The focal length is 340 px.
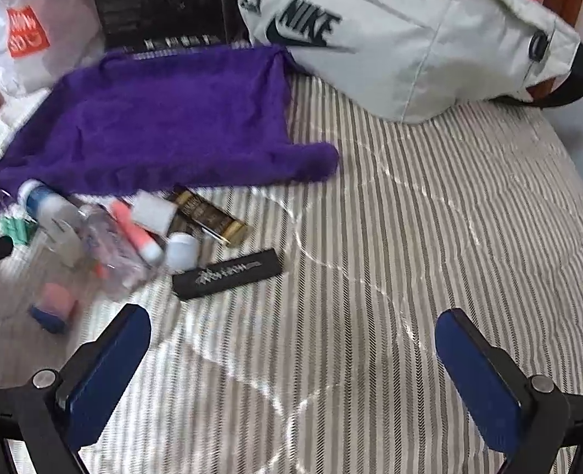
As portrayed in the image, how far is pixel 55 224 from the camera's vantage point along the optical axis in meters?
0.237

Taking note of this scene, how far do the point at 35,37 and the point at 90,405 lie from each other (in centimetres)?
54.0

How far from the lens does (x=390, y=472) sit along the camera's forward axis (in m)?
0.167

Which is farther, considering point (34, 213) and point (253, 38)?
point (253, 38)

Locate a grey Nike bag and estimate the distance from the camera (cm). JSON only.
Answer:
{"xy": [395, 24], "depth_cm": 25.6}

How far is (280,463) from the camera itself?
174mm

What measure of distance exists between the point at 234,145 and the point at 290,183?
0.072 metres

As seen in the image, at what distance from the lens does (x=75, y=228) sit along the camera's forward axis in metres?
0.245

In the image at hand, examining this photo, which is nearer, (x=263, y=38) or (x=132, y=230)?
(x=132, y=230)

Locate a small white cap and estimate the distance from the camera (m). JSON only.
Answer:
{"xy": [181, 251], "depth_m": 0.239}

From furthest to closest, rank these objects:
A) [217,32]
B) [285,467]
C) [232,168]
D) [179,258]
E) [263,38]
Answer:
[217,32] > [263,38] > [232,168] > [179,258] > [285,467]

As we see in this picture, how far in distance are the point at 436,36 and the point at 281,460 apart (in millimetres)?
345

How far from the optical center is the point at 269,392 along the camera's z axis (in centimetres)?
20.0

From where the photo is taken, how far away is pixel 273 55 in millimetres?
356

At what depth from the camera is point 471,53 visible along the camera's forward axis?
0.783 ft

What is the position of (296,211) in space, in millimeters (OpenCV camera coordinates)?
(4, -21, 278)

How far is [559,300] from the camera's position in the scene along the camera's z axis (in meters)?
0.224

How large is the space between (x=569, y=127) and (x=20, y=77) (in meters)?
0.947

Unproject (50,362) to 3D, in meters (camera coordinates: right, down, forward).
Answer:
(-0.187, 0.102, 0.201)

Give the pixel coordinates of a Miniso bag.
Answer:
[22,14]
